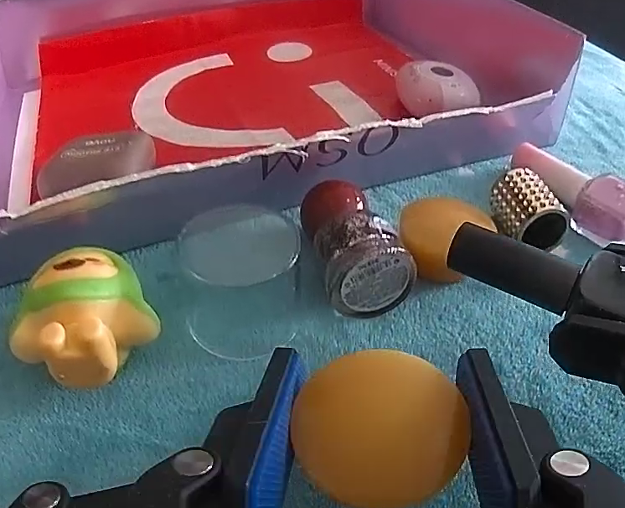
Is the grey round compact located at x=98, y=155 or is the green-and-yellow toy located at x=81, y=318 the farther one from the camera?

The grey round compact.

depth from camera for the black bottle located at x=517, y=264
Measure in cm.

14.3 cm.

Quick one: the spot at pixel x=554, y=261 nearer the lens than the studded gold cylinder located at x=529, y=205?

Yes.

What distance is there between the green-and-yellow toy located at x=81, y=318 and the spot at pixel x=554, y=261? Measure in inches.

5.3 in.

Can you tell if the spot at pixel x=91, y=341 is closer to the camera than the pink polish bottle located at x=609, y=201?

Yes.

